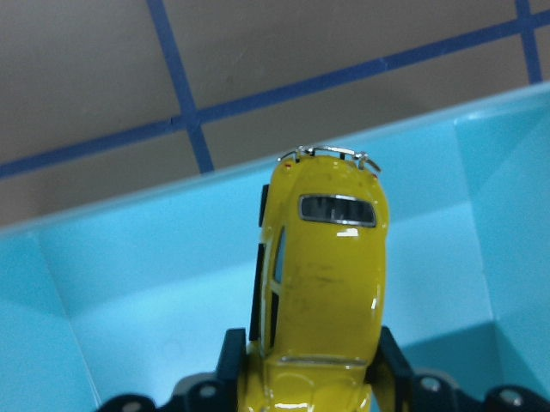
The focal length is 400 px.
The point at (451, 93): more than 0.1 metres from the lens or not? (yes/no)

Yes.

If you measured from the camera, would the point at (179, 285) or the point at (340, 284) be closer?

point at (340, 284)

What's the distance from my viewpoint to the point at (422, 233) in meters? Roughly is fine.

0.29

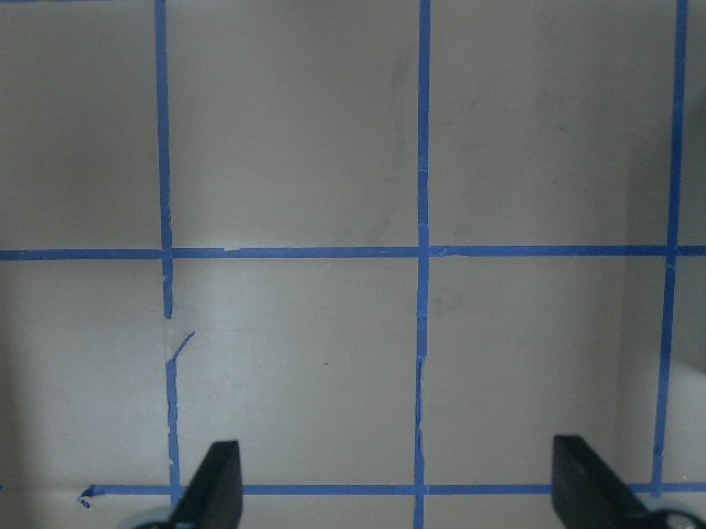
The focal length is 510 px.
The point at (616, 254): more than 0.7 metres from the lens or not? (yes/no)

No.

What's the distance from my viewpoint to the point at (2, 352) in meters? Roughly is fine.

0.50

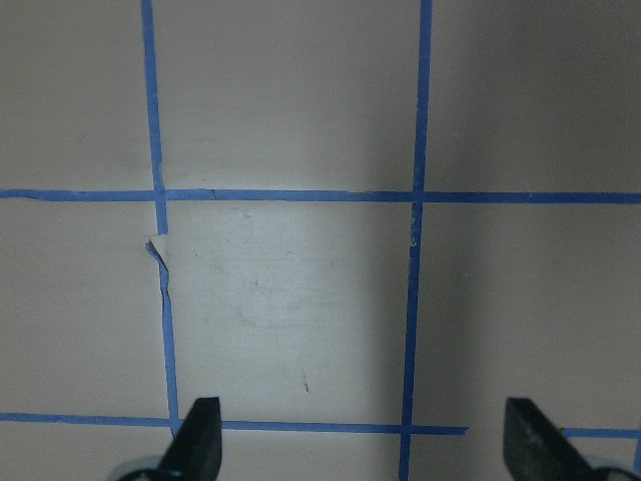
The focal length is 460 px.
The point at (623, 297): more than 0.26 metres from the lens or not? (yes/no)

Yes.

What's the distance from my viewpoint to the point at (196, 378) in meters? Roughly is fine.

0.47

